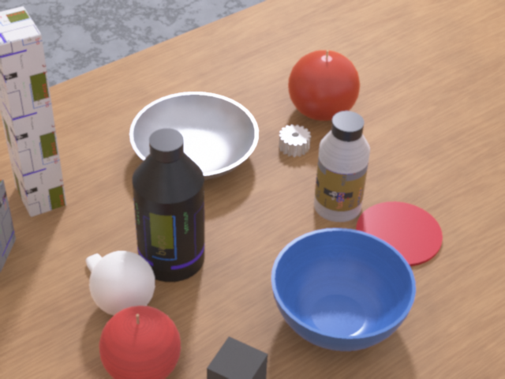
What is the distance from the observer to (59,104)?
108.2cm

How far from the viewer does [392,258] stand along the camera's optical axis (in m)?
0.87

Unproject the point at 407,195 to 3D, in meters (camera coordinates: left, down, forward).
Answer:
(-0.161, 0.006, 0.992)

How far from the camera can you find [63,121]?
3.480ft

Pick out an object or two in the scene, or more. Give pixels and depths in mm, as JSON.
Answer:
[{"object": "ball", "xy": [121, 282], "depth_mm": 829}, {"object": "bottle", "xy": [342, 169], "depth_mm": 912}]

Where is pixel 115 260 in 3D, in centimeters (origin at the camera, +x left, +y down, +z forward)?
(12.0, 6.3, 83.8)

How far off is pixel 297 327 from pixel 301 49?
18.31 inches

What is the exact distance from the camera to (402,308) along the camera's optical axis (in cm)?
84.5

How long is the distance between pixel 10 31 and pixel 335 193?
13.40 inches

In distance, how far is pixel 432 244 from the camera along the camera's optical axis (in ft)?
3.08

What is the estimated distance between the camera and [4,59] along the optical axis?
2.692 ft

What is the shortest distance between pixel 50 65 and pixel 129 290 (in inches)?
58.42

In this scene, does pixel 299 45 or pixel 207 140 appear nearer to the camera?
pixel 207 140

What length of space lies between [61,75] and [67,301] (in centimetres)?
138.9

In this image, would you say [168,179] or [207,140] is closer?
[168,179]

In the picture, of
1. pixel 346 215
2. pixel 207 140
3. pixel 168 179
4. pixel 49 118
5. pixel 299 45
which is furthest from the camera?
pixel 299 45

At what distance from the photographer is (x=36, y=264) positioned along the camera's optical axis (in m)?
0.91

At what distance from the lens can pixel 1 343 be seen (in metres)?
0.84
